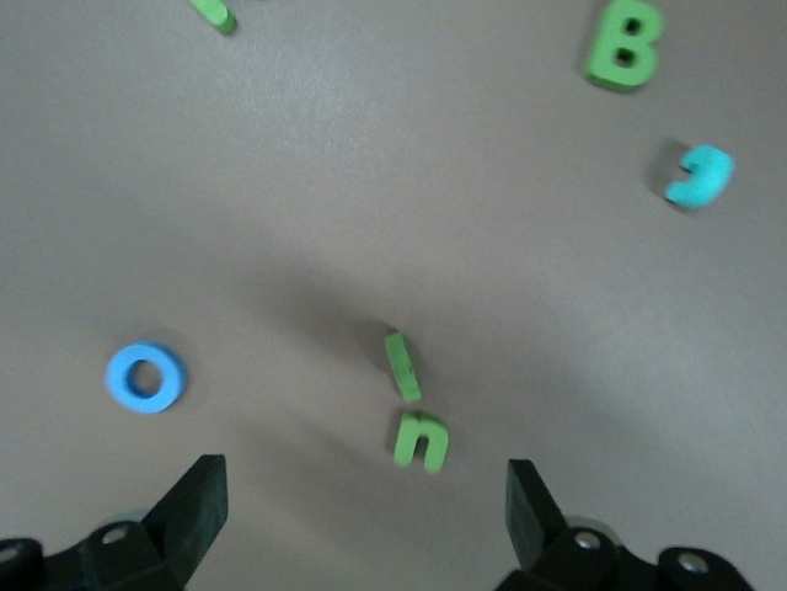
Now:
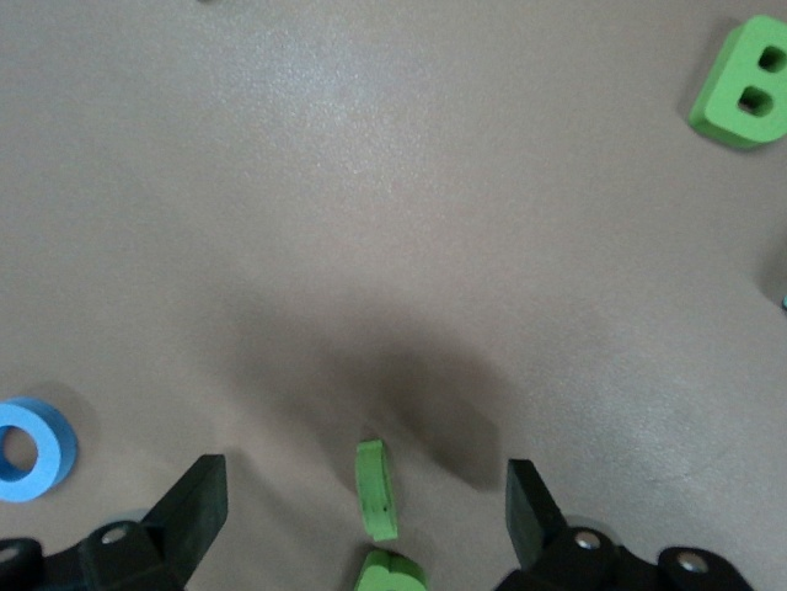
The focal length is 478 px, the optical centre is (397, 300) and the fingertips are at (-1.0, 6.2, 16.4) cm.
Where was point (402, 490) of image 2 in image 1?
[420, 366]
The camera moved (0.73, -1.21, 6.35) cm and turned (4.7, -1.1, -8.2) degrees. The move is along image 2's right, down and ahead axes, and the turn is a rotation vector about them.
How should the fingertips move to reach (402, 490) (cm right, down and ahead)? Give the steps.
Match in image 1: (420, 366)
Lens distortion: small
Corrected for the turn = (420, 366) rotated by (-4.7, 1.1, 8.2) degrees = (417, 410)
Disparity in y = 410 − 490 = -80 px
Pixels from centre = 410 − 300 = 110 px
Depth = (focal length × move down − pixels from centre × move ahead) ÷ disparity = (478 × (-1.21) − 110 × 6.35) ÷ (-80) = (-578.38 − 698.5) ÷ (-80) = -1276.88 ÷ (-80) = 16.0 cm
Right of the camera = (x − centre x) × depth ÷ focal length = (402 − 397) × 16.0 ÷ 478 = 0.2 cm
Down from the camera = (y − centre y) × depth ÷ focal length = (490 − 300) × 16.0 ÷ 478 = 6.4 cm
From the fingertips = (right, down, depth) − fingertips = (0.2, 6.4, 16.0) − (-1.0, 6.2, 16.4) = (1.2, 0.2, -0.4) cm
If I closed now, would that point be between the fingertips? yes
